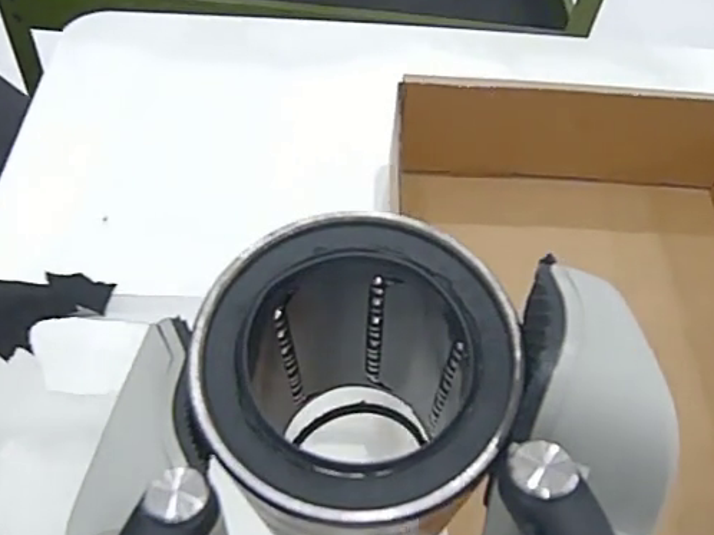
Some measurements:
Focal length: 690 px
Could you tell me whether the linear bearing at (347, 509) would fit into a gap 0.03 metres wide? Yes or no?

No.

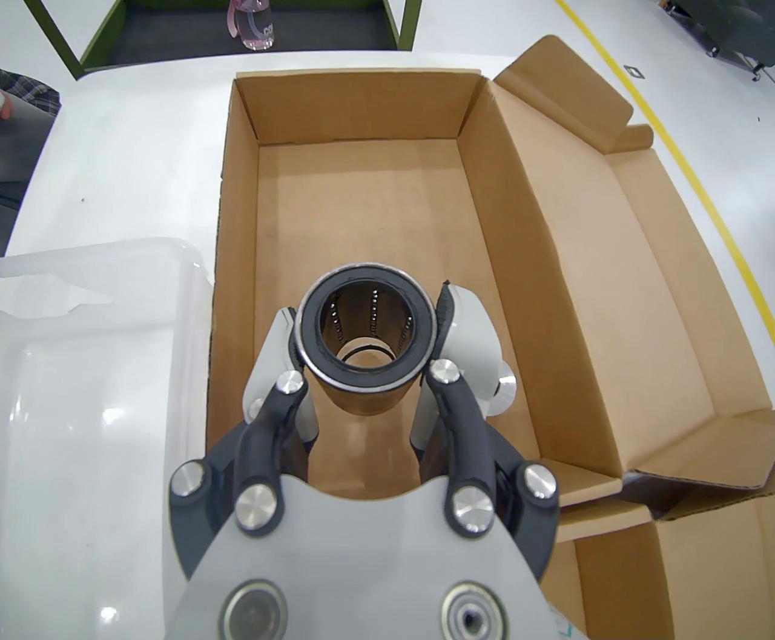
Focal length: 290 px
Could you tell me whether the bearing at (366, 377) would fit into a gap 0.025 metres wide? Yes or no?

No.

